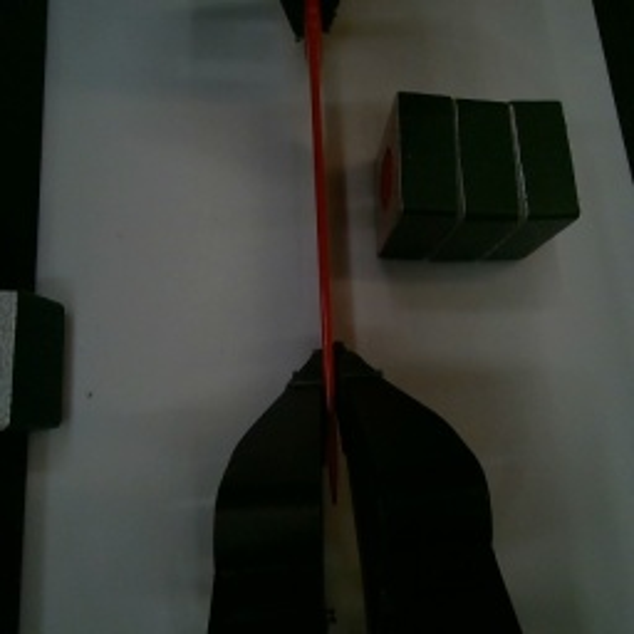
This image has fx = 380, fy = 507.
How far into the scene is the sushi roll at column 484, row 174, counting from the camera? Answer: 12.4cm
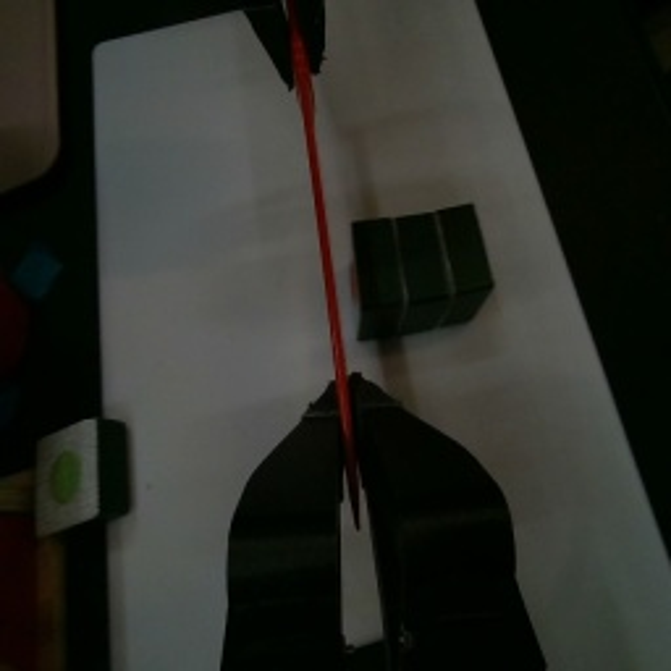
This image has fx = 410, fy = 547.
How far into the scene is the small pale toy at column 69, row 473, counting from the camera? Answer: 18.3cm
